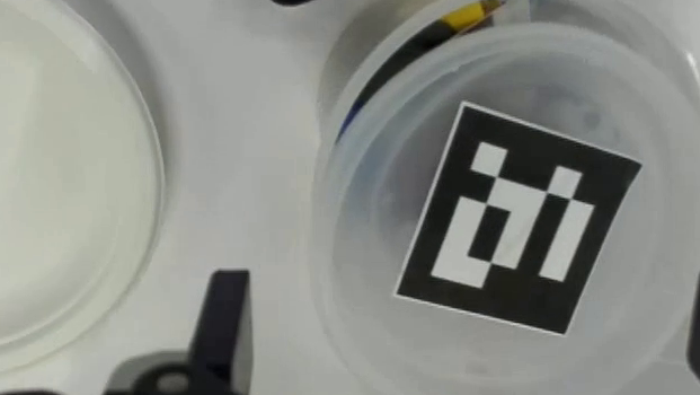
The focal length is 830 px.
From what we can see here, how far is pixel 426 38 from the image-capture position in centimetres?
22.2

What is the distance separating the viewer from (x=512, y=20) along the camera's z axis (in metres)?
0.223

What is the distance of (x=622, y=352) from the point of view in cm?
25.1

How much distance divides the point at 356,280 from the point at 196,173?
0.086 metres

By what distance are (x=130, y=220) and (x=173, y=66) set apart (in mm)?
53

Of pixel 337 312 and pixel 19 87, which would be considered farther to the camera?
pixel 19 87

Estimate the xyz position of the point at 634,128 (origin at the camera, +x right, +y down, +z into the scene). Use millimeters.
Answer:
(78, -19, 230)

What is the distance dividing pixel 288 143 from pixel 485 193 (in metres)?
0.088

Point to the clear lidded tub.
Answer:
(517, 375)

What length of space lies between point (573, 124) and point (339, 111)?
0.064m

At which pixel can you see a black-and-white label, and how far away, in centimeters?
(520,218), 23.2 centimeters

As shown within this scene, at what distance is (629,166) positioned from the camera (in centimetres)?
23.4

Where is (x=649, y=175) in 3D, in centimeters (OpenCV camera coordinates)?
(8.4, -0.6, 23.6)

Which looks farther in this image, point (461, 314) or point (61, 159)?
point (61, 159)

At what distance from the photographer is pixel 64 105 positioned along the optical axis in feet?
0.835

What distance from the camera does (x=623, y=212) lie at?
0.787 feet

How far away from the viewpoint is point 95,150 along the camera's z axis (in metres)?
0.262

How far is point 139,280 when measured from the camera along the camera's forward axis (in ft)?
0.942

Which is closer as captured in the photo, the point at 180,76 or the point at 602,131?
the point at 602,131
